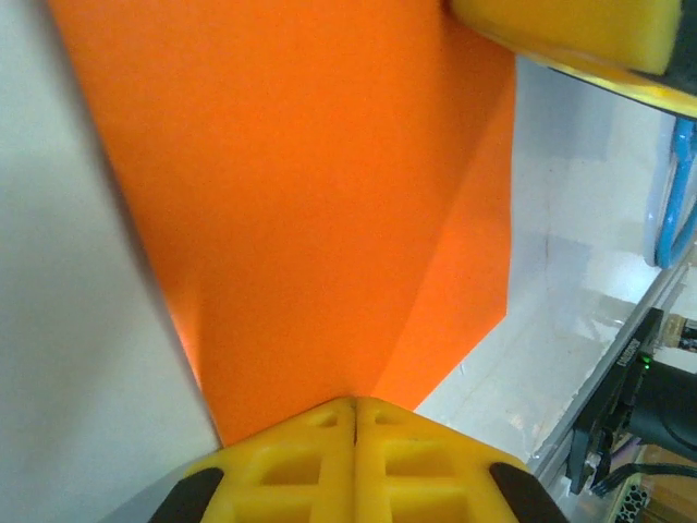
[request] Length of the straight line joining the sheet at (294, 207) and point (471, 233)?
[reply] 5.9 centimeters
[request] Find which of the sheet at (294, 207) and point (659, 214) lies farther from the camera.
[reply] point (659, 214)
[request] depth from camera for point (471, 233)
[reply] 11.3 centimeters
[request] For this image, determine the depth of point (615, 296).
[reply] 26.6 centimeters
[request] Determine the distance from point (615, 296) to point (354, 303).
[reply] 24.5 centimeters
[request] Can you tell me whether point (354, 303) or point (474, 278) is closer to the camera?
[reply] point (354, 303)
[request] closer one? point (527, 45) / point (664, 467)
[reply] point (527, 45)
